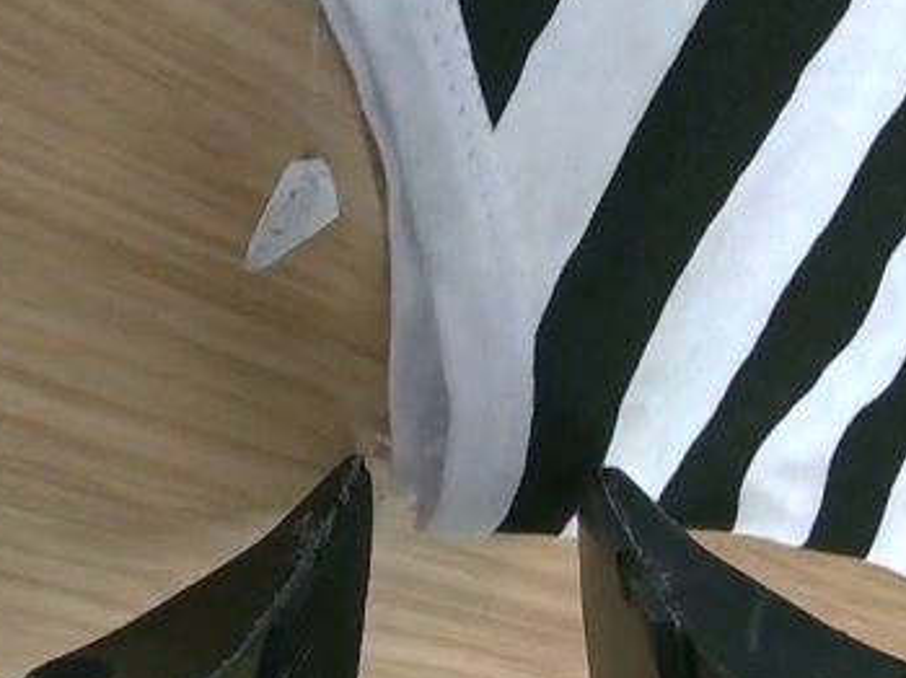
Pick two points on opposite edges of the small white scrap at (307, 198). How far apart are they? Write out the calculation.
Real size ≈ 1.5 cm
Edge pixels: (275, 264), (326, 162)
Apparent size = √((326 - 275)² + (264 - 162)²) = 114 px
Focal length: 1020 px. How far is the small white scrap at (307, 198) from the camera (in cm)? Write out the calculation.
Depth = focal length · real size / apparent size = 1020 · 1.5 / 114 = 13.4 cm
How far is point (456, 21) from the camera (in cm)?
12.8
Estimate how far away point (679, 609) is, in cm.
9.1
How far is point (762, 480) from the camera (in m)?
0.183
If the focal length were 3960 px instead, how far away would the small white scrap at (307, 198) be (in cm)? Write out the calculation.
Depth = focal length · real size / apparent size = 3960 · 1.5 / 114 = 52.1 cm
